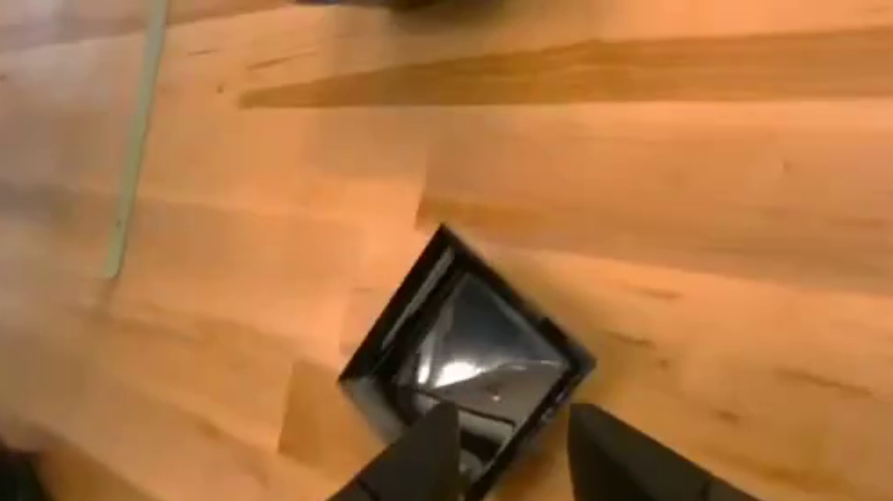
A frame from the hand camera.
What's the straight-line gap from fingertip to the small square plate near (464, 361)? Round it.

7 cm

